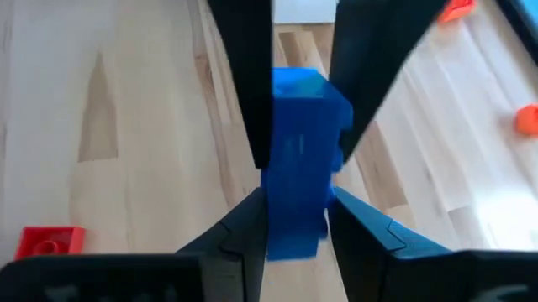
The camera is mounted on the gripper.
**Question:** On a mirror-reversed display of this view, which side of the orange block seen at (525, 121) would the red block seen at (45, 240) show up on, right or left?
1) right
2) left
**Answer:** 1

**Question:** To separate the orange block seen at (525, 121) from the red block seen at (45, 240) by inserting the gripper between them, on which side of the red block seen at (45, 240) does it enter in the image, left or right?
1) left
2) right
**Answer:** 2

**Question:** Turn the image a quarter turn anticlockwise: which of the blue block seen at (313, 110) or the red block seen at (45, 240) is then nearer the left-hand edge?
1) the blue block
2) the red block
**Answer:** 1

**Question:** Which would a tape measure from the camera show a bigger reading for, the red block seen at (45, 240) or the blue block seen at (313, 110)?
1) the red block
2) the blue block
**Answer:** 1

